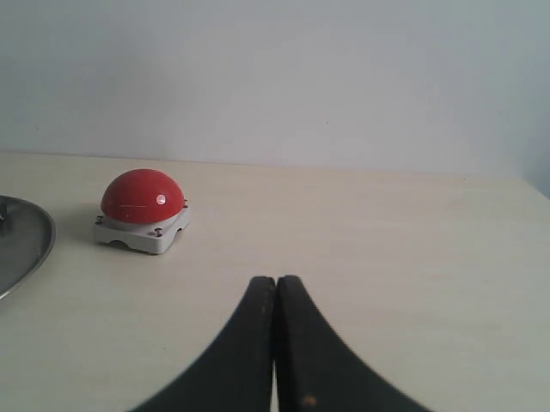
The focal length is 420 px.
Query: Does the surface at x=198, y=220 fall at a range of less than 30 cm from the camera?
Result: Nope.
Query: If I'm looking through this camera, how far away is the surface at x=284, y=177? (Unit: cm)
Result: 67
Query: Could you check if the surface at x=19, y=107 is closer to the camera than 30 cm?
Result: Nope.
